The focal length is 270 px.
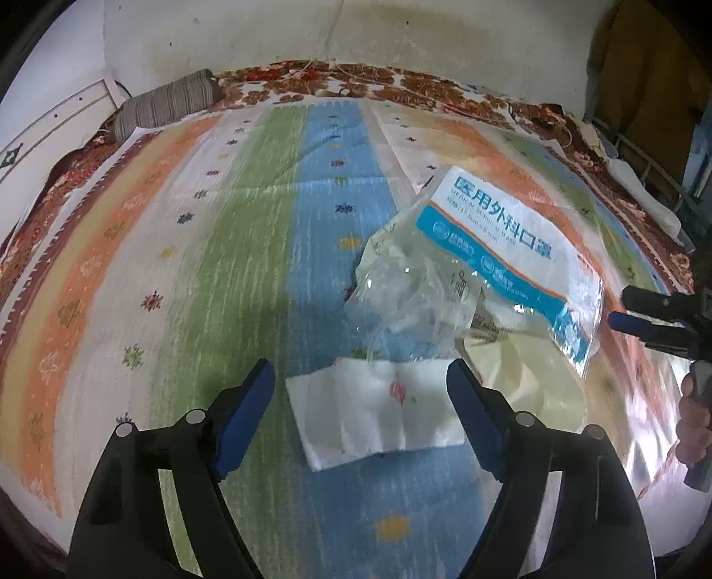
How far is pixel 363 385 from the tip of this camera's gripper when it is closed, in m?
0.040

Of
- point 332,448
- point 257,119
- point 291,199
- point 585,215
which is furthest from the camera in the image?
point 257,119

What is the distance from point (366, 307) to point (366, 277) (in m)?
0.023

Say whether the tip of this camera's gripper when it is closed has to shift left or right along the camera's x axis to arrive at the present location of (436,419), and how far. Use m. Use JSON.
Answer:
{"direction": "right", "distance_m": 0.049}

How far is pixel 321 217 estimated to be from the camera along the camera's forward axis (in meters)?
0.281

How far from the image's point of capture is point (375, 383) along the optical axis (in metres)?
0.167

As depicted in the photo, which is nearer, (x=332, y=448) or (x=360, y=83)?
(x=332, y=448)

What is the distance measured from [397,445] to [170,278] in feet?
0.777

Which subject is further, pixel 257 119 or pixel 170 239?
pixel 257 119

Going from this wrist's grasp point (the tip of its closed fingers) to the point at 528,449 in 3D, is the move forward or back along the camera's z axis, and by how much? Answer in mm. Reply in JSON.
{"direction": "back", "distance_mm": 74}

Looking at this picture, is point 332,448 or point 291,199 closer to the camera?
point 332,448

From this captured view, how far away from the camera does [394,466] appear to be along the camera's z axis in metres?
0.142

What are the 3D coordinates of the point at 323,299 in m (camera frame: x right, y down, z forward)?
(-0.029, 0.004, 0.216)

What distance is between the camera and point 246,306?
204 mm

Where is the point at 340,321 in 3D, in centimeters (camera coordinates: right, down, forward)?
(-1.5, 2.0, 20.5)

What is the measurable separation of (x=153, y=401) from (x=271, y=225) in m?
0.202

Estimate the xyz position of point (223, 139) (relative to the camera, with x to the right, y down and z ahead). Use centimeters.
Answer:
(-26.1, -29.4, 41.2)

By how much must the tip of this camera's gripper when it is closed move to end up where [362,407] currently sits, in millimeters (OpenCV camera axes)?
(2, 33, 24)

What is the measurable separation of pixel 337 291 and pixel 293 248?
6.6 centimetres

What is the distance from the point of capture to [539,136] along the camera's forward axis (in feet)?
2.237

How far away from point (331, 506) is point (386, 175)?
0.366 metres

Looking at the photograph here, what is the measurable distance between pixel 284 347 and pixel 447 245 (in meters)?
0.130

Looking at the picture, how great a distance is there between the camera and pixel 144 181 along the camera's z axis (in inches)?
12.82

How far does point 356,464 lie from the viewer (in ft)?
0.465

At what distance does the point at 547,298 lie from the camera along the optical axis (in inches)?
6.28

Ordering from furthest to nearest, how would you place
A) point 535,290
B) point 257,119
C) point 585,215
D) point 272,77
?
1. point 272,77
2. point 257,119
3. point 585,215
4. point 535,290

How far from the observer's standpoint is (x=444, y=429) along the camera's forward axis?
0.153 meters
